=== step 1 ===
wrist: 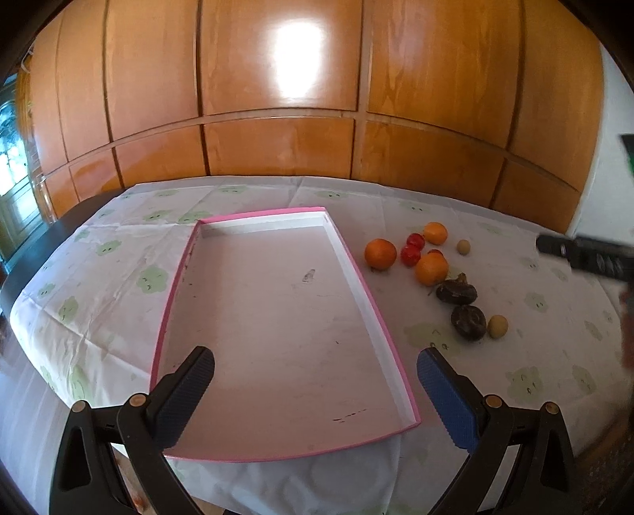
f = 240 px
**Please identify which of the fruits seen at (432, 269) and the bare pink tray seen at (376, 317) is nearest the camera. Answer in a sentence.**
The bare pink tray is closest.

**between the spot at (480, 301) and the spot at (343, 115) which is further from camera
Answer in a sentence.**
That would be the spot at (343, 115).

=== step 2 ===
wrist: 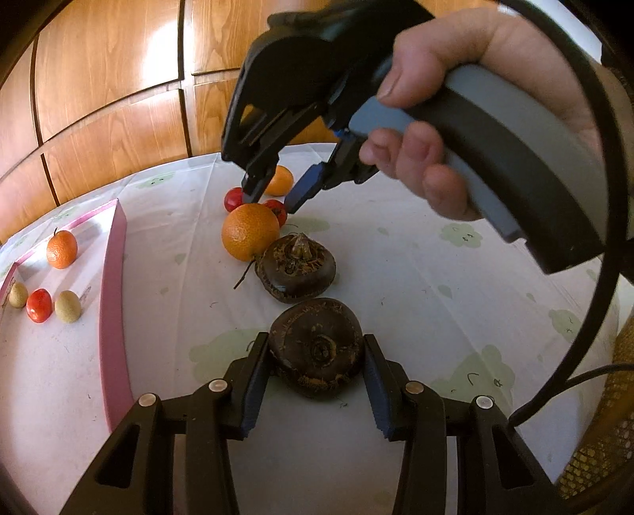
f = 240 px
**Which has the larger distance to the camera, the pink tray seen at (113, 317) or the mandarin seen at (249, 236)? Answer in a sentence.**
It's the mandarin.

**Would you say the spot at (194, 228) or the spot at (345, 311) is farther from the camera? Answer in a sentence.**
It's the spot at (194, 228).

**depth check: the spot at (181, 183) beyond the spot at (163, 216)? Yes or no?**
yes

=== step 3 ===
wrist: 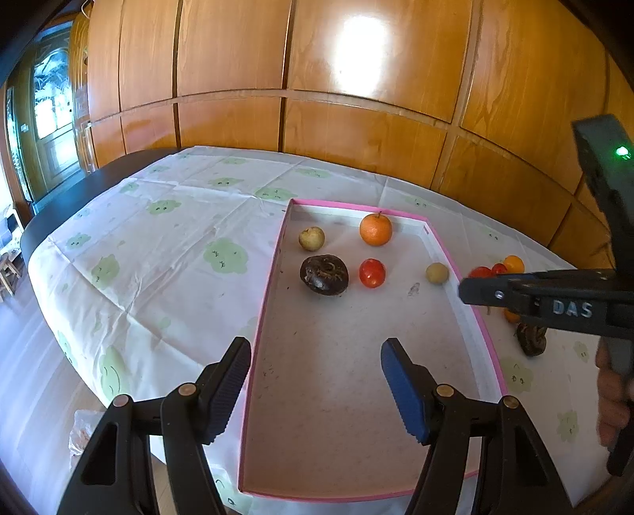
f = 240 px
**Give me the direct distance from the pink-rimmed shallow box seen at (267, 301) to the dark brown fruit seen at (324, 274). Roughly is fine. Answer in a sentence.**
I get 5 centimetres.

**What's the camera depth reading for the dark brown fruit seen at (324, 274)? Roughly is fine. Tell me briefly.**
Around 20 centimetres.

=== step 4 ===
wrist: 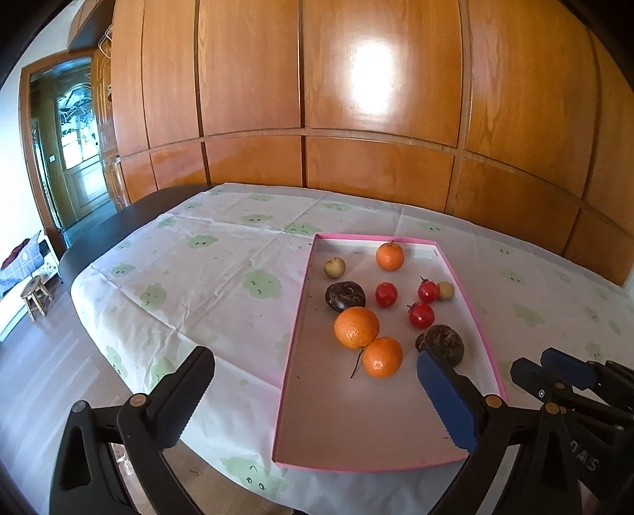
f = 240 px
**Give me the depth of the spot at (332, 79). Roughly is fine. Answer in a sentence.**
Its depth is about 43 centimetres.

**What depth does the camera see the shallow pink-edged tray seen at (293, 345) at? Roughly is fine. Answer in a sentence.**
I'd say 21 centimetres.

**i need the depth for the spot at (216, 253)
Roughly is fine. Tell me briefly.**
Roughly 37 centimetres from the viewpoint.

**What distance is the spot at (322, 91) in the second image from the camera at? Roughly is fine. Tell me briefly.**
Close to 9 centimetres.

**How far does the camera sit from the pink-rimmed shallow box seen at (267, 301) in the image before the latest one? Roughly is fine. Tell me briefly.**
Depth: 18 centimetres.

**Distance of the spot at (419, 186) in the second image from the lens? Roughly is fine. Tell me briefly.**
Somewhere near 7 centimetres.

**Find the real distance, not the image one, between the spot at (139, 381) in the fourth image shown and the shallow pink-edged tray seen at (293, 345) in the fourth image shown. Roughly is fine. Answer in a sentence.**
My estimate is 19 centimetres.

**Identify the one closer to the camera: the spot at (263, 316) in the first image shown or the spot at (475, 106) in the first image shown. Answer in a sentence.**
I'd say the spot at (263, 316) in the first image shown.

